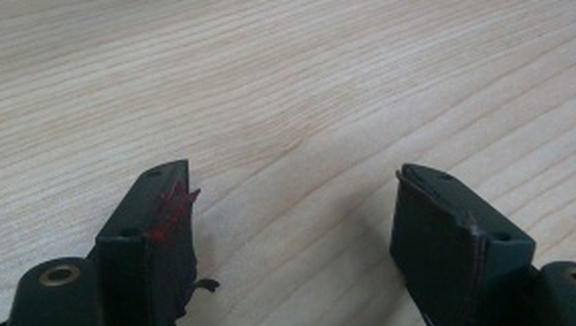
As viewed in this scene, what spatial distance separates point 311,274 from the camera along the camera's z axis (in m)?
0.104

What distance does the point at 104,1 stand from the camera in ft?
0.489

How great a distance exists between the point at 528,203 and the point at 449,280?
6.0 cm

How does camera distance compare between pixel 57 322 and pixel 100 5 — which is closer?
pixel 57 322

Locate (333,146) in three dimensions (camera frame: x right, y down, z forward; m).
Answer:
(0.012, -0.004, 0.124)

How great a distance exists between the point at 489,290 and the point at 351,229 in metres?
0.046

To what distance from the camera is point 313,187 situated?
4.60 inches

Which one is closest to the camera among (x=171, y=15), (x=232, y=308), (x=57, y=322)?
(x=57, y=322)

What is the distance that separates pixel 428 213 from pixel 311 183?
0.042 metres

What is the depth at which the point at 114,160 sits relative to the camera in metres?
0.116

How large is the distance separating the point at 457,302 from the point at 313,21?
10.8 centimetres

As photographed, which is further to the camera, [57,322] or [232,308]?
[232,308]

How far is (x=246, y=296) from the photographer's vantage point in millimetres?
100

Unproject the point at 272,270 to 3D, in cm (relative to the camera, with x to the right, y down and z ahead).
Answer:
(-0.4, 2.6, 10.4)

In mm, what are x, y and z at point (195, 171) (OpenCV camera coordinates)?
(-25, 2, 116)

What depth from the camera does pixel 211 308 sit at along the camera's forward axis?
97mm

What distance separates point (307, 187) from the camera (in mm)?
117

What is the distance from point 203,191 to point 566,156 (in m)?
0.101

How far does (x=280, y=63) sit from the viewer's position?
0.140 metres

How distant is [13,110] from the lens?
122 mm

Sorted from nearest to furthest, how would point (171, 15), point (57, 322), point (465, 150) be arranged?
1. point (57, 322)
2. point (465, 150)
3. point (171, 15)

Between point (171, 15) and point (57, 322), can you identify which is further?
point (171, 15)

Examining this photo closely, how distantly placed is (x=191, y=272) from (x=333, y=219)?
38 mm
